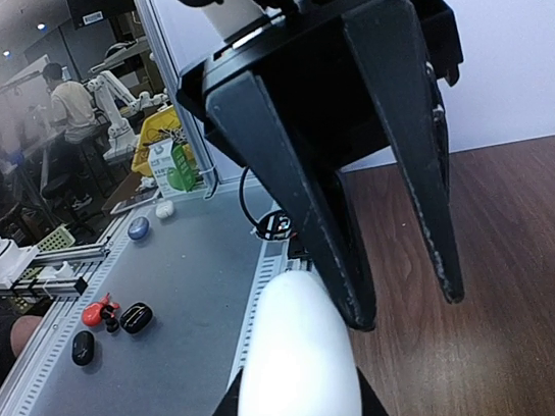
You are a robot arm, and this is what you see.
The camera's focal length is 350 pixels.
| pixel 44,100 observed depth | 311.2 cm. |
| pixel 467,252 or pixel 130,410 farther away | Pixel 467,252. |
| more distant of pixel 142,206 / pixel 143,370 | Pixel 142,206. |
